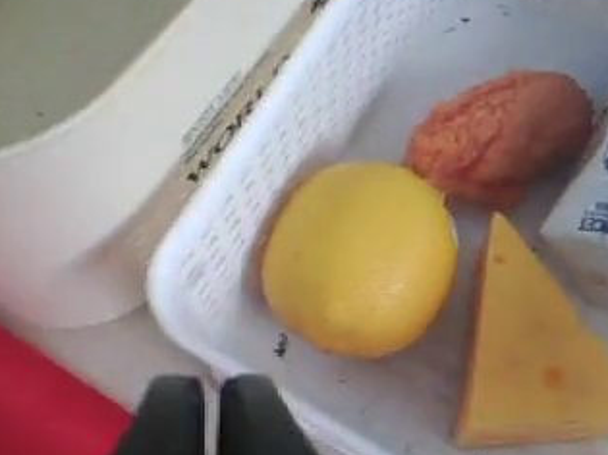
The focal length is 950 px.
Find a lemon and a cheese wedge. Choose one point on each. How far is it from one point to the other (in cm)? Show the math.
Lemon: at (361, 247), depth ≈ 27.7 cm
Cheese wedge: at (547, 382), depth ≈ 27.6 cm
Offset across the image ≈ 6.5 cm
Depth offset = 27.7 - 27.6 = 0.1 cm
Total distance = √(offset across the image² + depth offset²) = √(6.5² + 0.1²) = 6.5 cm
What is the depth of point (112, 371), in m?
0.32
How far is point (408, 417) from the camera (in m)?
0.30
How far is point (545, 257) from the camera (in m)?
0.32
